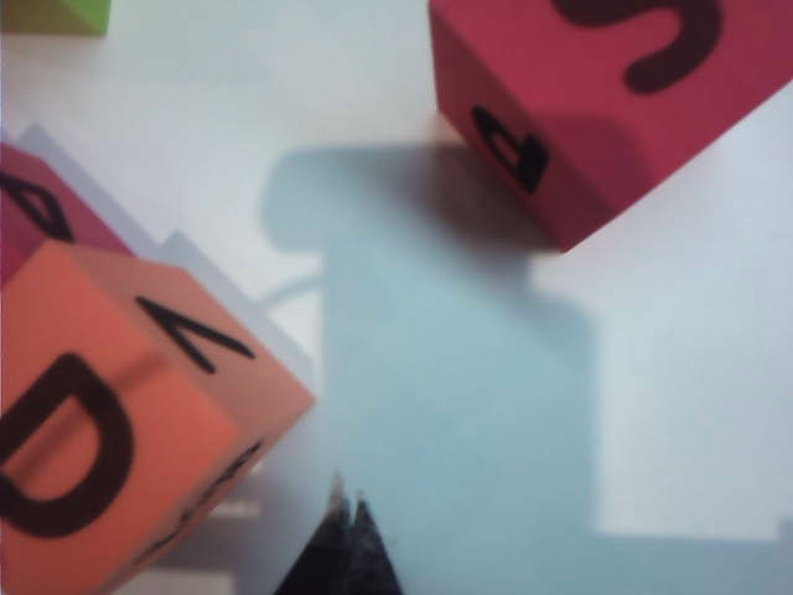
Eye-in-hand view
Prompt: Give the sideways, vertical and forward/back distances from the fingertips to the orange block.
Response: 36 millimetres to the left, 15 millimetres up and 10 millimetres forward

